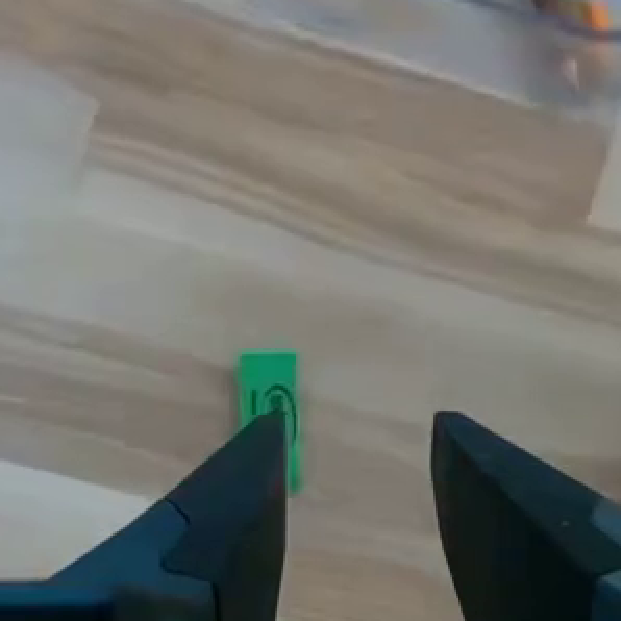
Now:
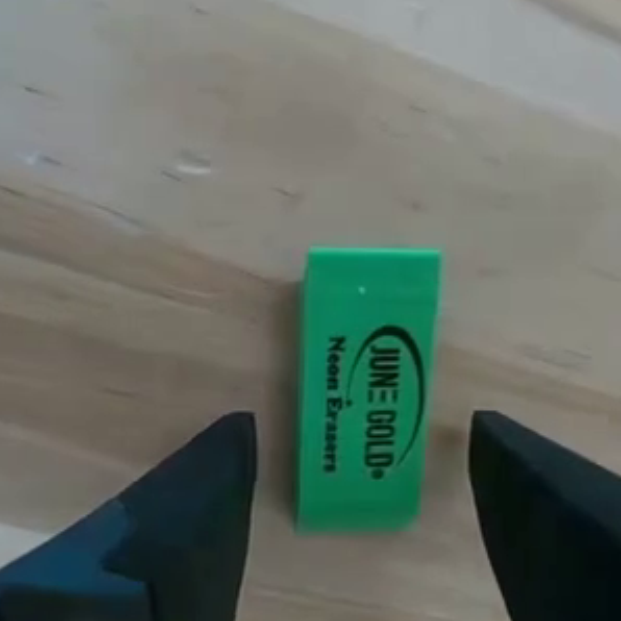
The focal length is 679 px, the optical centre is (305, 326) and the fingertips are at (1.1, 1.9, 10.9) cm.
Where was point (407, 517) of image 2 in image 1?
[300, 485]
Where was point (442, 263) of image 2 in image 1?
[298, 357]
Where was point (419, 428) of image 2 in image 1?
[293, 431]
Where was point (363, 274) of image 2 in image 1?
[264, 362]
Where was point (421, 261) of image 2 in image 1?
[288, 356]
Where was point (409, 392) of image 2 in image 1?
[289, 415]
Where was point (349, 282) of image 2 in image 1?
[257, 366]
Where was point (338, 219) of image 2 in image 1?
[253, 341]
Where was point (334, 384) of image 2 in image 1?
[252, 410]
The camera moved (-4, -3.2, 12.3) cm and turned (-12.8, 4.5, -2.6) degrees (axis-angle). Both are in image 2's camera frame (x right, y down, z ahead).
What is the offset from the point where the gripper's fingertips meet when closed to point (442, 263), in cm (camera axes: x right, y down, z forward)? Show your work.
In image 1: (298, 357)
Lens distortion: small
With the camera's turn undone = (298, 357) rotated by (12.8, -4.5, 2.6) degrees = (246, 202)
Parallax in x = 246 - 442 = -196 px
Pixels from centre = 246 - 305 = -59 px
Depth = (focal length · move right - pixels from centre · move ahead) / parallax = (679 · (-4) - (-59) · 12.3) / (-196) = (-2716 - (-725.7)) / (-196) = -1990.3 / (-196) = 10.2 cm
Right of the camera = (x - centre x) · depth / focal length = (442 - 305) · 10.2 / 679 = 2.1 cm
Down from the camera = (y - centre y) · depth / focal length = (263 - 326) · 10.2 / 679 = -0.9 cm
From the fingertips = (right, down, depth) - fingertips = (2.1, -0.9, 10.2) - (1.1, 1.9, 10.9) = (1.0, -2.8, -0.7) cm
Between the fingers? no
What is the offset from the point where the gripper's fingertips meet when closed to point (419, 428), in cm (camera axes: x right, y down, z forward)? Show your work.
In image 1: (293, 431)
Lens distortion: small
With the camera's turn undone = (293, 431) rotated by (12.8, -4.5, 2.6) degrees = (238, 277)
Parallax in x = 238 - 419 = -181 px
Pixels from centre = 238 - 305 = -67 px
Depth = (focal length · move right - pixels from centre · move ahead) / parallax = (679 · (-4) - (-67) · 12.3) / (-181) = (-2716 - (-824.1)) / (-181) = -1891.9 / (-181) = 10.5 cm
Right of the camera = (x - centre x) · depth / focal length = (419 - 305) · 10.5 / 679 = 1.8 cm
Down from the camera = (y - centre y) · depth / focal length = (428 - 326) · 10.5 / 679 = 1.6 cm
From the fingertips = (right, down, depth) - fingertips = (1.8, 1.6, 10.5) - (1.1, 1.9, 10.9) = (0.7, -0.3, -0.4) cm
Between the fingers? yes
